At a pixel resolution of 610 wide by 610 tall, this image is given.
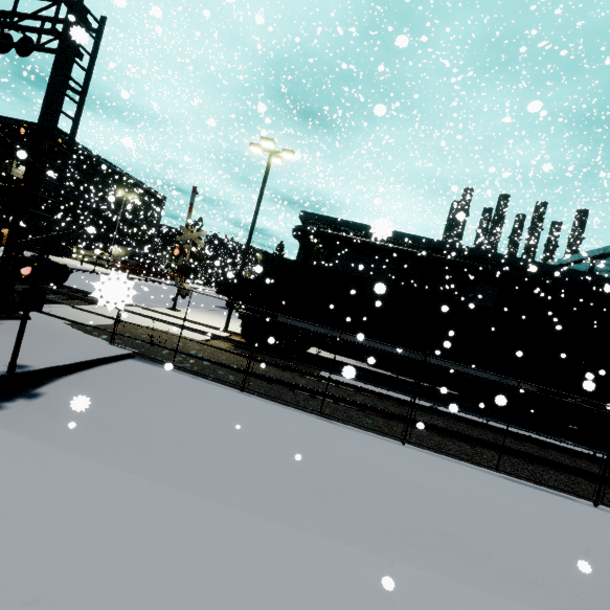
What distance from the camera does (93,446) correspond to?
16.9 feet

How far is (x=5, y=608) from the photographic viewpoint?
7.54 feet

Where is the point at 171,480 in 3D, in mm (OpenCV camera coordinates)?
(-1930, 2529, 4846)

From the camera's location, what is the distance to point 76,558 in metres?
2.80

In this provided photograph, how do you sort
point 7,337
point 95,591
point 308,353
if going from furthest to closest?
point 308,353
point 7,337
point 95,591

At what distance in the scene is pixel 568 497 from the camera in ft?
24.6

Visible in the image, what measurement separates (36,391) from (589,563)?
32.3 feet

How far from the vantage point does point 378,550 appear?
15.2ft

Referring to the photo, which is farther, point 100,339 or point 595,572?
point 100,339

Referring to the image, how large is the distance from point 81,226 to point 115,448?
52269 millimetres

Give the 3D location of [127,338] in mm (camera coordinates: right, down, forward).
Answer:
(-5406, 1019, 10125)

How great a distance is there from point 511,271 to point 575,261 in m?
18.2

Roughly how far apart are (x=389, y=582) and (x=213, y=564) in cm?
167

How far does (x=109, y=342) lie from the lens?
31.1 feet

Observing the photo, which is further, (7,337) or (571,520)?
(7,337)

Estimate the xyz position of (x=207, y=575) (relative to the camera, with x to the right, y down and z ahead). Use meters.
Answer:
(-0.85, 2.37, 2.97)

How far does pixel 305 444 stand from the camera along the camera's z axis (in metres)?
6.59

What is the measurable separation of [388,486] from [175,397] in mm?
4654

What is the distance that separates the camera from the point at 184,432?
19.9 feet

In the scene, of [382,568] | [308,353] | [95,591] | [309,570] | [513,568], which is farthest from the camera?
[308,353]

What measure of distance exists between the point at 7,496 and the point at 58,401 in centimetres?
342

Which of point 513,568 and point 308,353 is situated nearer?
point 513,568

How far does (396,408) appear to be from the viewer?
419 inches
